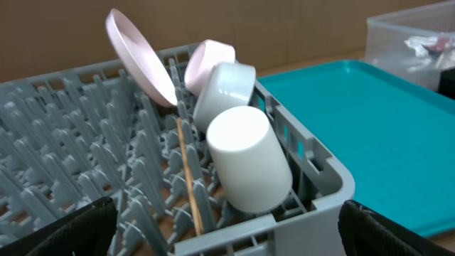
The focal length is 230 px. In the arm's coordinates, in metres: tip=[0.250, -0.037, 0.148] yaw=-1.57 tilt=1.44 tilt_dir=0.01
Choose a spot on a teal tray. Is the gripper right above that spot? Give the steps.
Teal tray: pixel (381, 120)
Going straight down, the gripper lands: below the image
Offset right in the image ≈ 0.237 m
Offset up in the image ≈ 0.260 m
Image right, in the arm's axes = (cos(yaw), sin(yaw)) = (cos(-1.57), sin(-1.57)) = (0.001, -1.000)
Image up, in the arm's axes = (-sin(yaw), cos(yaw)) = (1.000, 0.001)
Move = offset right × image right + offset up × image up = 0.237 × (0.001, -1.000) + 0.260 × (1.000, 0.001) = (0.260, -0.237) m
New position = tip + move = (0.250, -0.037) + (0.260, -0.237) = (0.510, -0.274) m
Length of the move = √(0.260² + (-0.237)²) = 0.352 m
Lined up (within 0.02 m)? 0.352 ≥ 0.02, so no
